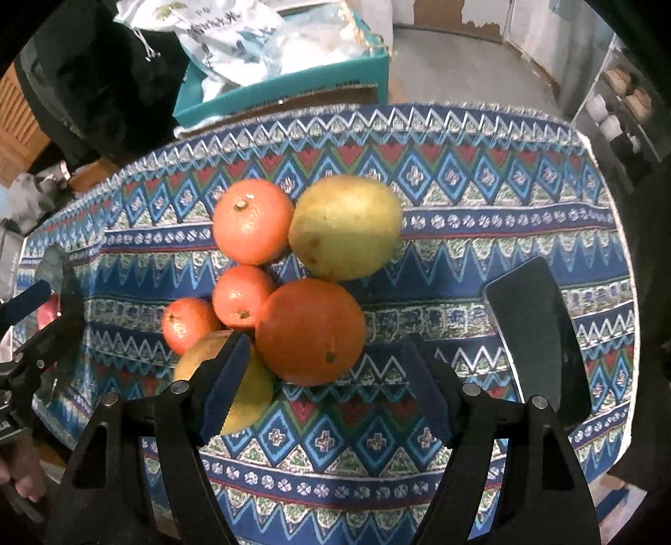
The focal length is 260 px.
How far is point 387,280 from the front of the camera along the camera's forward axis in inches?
7.47

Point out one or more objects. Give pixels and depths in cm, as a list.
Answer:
- black flat slab (541, 336): 14.3 cm
- round green pear (346, 227): 14.0 cm
- yellow pear (248, 398): 12.7 cm

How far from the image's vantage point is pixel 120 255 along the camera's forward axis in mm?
213

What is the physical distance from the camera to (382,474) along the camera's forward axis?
0.448ft

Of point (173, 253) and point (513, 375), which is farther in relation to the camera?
point (173, 253)

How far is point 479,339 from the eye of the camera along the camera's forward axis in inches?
6.43

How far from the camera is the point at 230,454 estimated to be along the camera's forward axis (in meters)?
0.16

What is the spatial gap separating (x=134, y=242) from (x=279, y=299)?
0.652ft

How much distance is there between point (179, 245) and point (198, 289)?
0.169ft

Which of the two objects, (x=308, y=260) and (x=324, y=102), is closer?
(x=308, y=260)

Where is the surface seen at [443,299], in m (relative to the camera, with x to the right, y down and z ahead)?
(0.088, 0.021, 0.178)

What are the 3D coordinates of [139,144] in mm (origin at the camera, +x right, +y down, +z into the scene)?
(-555, -382, 560)

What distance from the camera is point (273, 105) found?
33.0 cm

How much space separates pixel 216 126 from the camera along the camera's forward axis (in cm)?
34.7

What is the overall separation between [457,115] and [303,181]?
159 mm

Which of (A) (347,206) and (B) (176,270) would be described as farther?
(B) (176,270)

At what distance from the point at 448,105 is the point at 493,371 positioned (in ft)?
0.77

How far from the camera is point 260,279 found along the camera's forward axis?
165 millimetres
